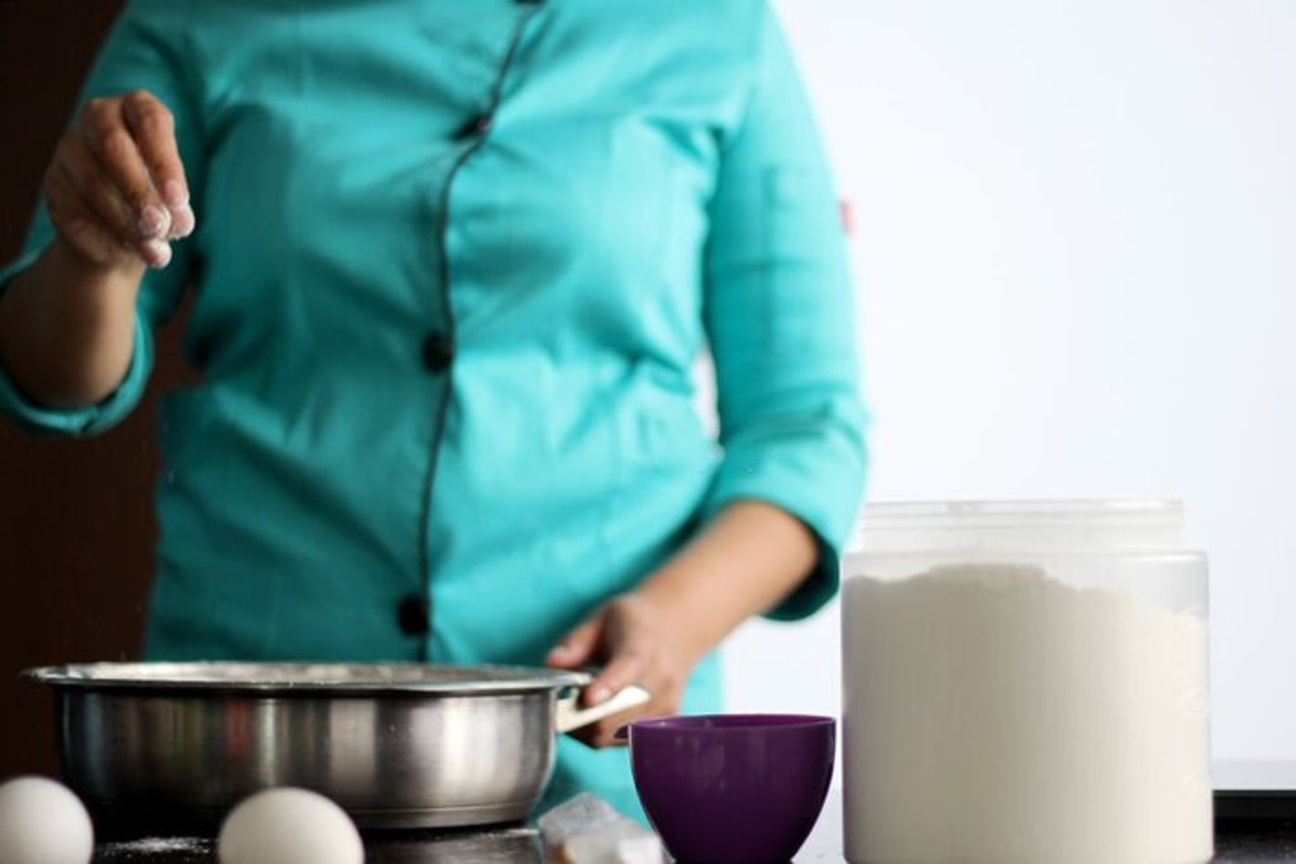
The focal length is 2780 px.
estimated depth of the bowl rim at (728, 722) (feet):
4.1
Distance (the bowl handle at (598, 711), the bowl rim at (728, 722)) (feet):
0.5
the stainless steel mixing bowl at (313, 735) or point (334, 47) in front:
stainless steel mixing bowl at (313, 735)
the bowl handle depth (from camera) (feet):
4.5
